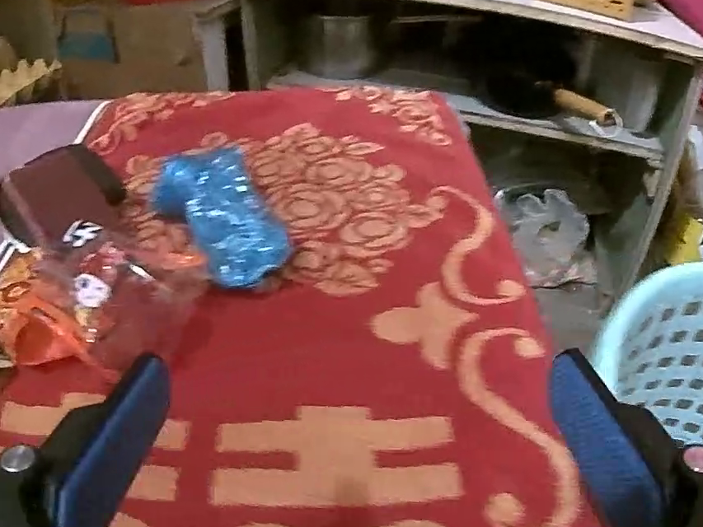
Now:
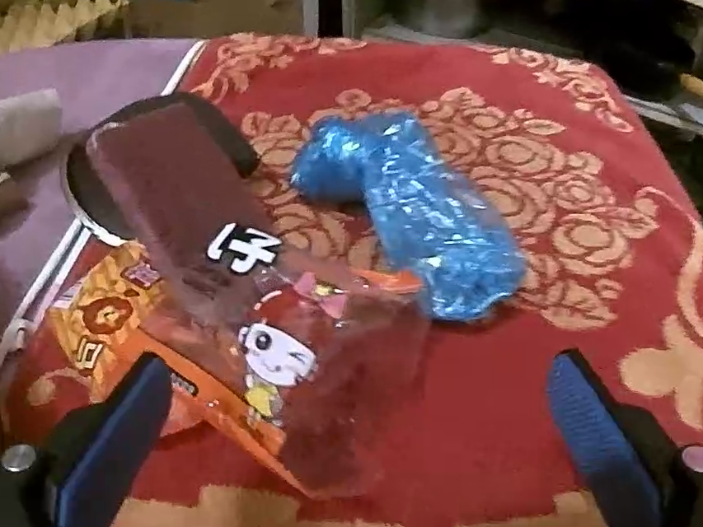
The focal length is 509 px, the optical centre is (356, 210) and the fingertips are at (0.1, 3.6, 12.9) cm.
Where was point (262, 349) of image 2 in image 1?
[83, 287]
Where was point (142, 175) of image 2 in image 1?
[37, 199]
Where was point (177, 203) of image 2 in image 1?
[60, 218]
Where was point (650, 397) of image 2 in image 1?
[399, 344]
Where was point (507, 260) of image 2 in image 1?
[272, 241]
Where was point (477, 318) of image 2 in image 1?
[255, 285]
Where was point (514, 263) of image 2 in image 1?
[278, 244]
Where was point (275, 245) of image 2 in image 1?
[99, 230]
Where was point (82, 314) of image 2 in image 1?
[1, 293]
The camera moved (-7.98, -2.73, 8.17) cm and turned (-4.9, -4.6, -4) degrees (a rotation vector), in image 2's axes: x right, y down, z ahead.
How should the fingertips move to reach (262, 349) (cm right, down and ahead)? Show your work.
Same point in image 1: (83, 287)
Lens distortion: too large to triangulate
Depth ≈ 12.6 cm
Right of the camera ≈ -2.4 cm
Down from the camera ≈ 3.6 cm
From the fingertips = (right, down, depth) - fingertips = (-2.4, 3.6, 12.6) - (0.1, 3.6, 12.9) = (-2.5, 0.0, -0.3) cm
Between the fingers? maybe
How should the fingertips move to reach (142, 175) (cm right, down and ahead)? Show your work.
Same point in image 1: (37, 199)
Lens distortion: too large to triangulate
Depth ≈ 18.2 cm
Right of the camera ≈ -8.2 cm
Down from the camera ≈ -1.3 cm
From the fingertips = (right, down, depth) - fingertips = (-8.2, -1.3, 18.2) - (0.1, 3.6, 12.9) = (-8.3, -4.9, 5.3) cm
Between the fingers? no
